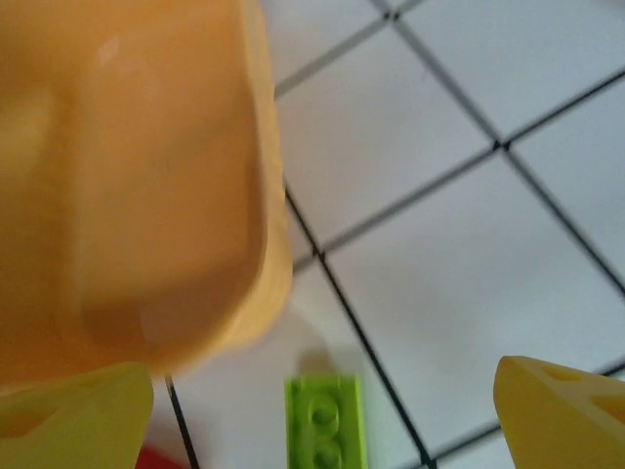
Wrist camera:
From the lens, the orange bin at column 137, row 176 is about 0.24 m away.
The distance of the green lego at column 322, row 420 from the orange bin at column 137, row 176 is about 0.18 m.
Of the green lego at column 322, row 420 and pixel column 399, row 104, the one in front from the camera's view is the green lego at column 322, row 420.
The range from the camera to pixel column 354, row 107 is 0.21 m.
